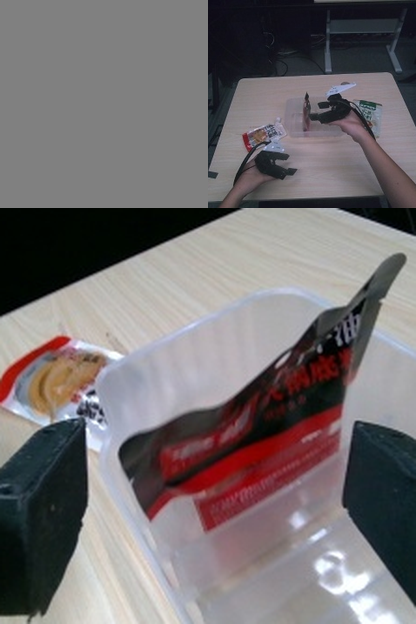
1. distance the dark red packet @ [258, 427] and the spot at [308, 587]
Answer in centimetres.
10.5 centimeters
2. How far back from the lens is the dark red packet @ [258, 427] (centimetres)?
15.9 centimeters
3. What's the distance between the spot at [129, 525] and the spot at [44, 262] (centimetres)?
79.4 centimeters
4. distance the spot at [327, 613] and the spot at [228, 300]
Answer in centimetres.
28.1 centimeters
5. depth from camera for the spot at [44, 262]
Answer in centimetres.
85.7 centimeters
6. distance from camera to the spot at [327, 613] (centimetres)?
20.3 centimeters
